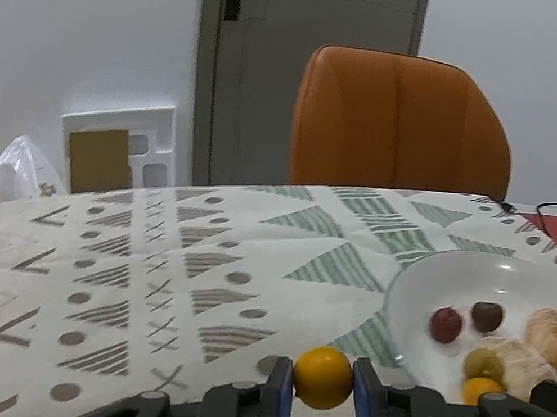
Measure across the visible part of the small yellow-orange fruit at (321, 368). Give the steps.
True size ≈ 2.2 cm
Edge pixels: (318, 347), (327, 409)
Size in pixels = sqrt((327 - 318)^2 + (409 - 347)^2) = 63 px
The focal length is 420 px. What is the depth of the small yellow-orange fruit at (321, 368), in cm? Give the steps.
Depth = focal length * true size / size in pixels = 420 * 2.2 / 63 = 14.7 cm
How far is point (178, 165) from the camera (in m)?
1.542
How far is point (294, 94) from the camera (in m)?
1.535
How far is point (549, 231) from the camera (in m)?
0.508
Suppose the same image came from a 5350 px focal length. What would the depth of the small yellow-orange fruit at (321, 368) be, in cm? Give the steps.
Depth = focal length * true size / size in pixels = 5350 * 2.2 / 63 = 186.8 cm
